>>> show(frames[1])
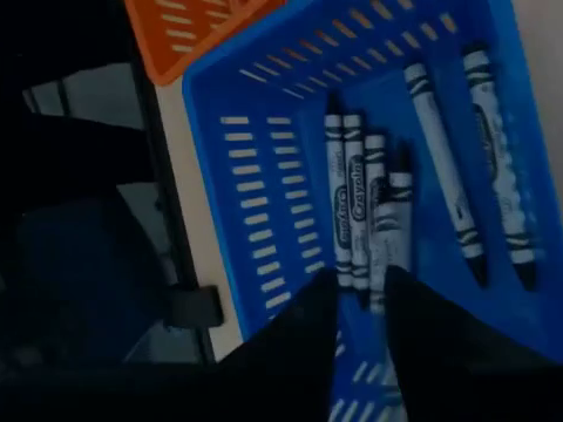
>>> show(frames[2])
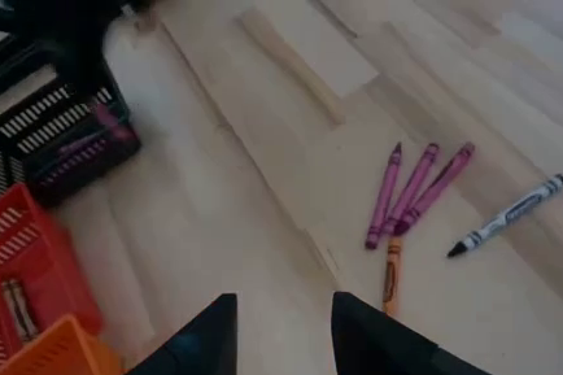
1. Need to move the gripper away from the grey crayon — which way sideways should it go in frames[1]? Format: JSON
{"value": "left"}
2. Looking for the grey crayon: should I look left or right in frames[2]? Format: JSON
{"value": "right"}
